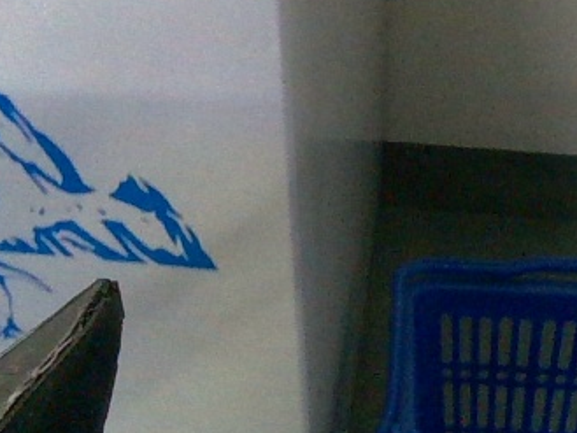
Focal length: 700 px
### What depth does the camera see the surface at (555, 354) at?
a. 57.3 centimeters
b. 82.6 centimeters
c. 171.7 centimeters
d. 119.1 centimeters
a. 57.3 centimeters

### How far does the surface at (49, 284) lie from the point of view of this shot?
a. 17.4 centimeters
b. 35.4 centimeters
b. 35.4 centimeters

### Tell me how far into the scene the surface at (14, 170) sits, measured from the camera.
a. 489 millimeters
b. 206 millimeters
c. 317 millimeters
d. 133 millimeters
c. 317 millimeters

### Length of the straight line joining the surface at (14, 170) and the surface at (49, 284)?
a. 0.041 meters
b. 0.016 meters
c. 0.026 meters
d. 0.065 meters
d. 0.065 meters

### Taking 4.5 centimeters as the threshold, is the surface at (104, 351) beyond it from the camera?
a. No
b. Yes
b. Yes

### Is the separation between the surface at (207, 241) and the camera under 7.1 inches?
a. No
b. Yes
a. No

